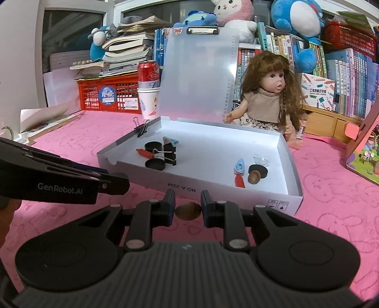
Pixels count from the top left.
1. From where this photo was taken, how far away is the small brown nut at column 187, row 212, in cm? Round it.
around 13 cm
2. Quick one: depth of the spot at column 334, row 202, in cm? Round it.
around 20 cm
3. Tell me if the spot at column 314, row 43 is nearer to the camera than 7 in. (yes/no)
no
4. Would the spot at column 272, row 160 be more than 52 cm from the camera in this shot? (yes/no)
no
